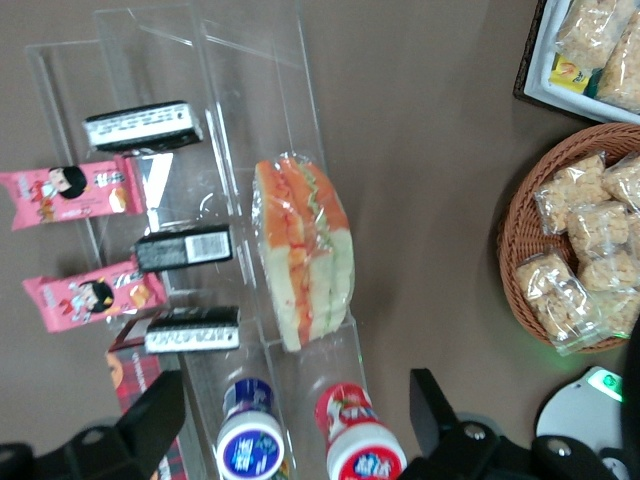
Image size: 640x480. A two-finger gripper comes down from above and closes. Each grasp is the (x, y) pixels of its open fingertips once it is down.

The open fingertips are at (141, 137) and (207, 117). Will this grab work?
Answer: No

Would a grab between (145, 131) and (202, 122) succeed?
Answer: No

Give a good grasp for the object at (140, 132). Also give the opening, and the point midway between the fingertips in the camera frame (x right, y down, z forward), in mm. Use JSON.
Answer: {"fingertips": [[142, 99], [160, 163]], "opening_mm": 52, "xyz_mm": [-141, -89, 312]}

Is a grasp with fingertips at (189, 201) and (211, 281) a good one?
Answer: Yes

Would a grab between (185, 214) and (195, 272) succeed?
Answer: Yes

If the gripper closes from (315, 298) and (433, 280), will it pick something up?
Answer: No

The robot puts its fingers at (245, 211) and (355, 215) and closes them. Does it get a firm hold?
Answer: Yes

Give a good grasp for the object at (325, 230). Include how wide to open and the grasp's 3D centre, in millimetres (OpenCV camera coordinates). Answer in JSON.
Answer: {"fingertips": [[242, 277], [372, 258]], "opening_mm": 83, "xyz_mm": [-10, 17, 243]}

